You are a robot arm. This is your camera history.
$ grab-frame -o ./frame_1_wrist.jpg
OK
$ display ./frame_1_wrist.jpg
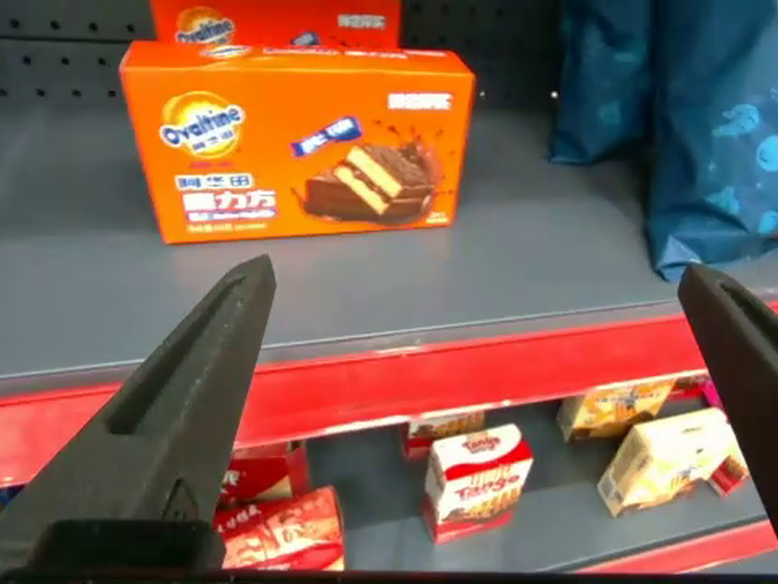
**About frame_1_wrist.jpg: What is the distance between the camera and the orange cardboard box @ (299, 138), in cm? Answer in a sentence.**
I'd estimate 29.0 cm.

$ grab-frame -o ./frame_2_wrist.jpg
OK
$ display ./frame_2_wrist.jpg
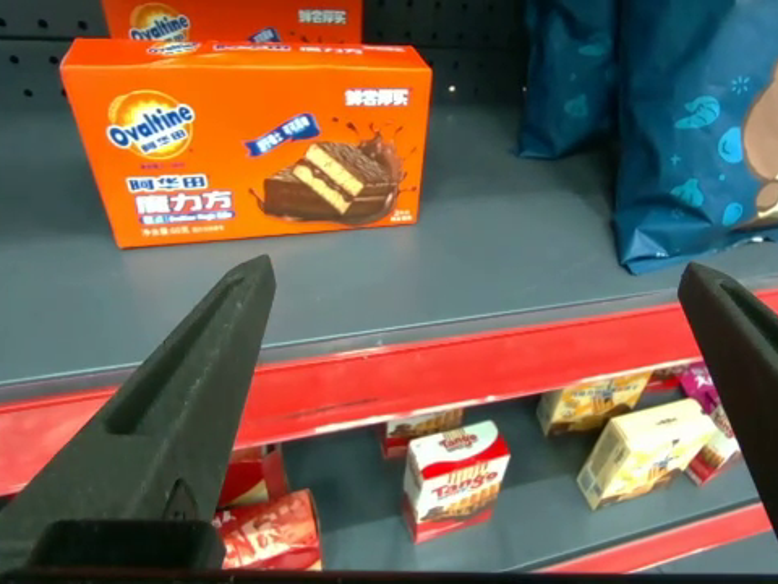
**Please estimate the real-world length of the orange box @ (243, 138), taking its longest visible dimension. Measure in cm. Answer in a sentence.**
I'd guess 17.5 cm.

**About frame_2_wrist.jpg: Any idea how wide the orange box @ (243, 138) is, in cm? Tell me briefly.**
About 10.6 cm.

